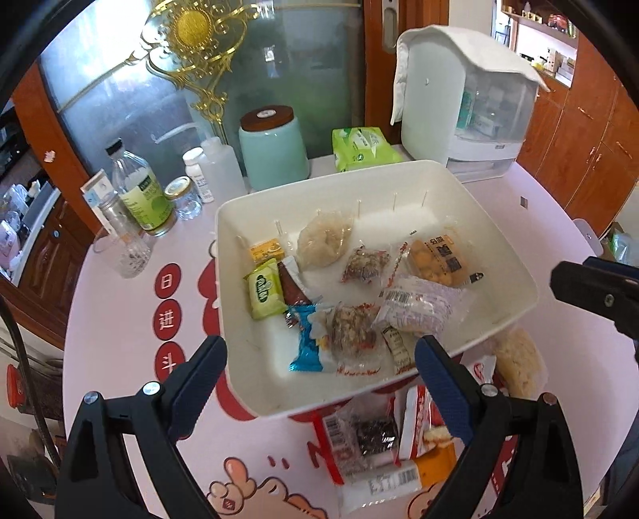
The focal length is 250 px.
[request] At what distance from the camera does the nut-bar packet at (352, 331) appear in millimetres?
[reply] Maybe 243 mm.
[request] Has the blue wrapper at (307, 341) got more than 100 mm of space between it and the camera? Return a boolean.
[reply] True
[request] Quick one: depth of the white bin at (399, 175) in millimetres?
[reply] It's roughly 313 mm from the lens.
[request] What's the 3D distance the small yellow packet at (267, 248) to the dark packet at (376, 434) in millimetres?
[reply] Approximately 259 mm.
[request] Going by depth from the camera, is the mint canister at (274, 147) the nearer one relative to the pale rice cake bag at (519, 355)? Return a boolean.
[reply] False
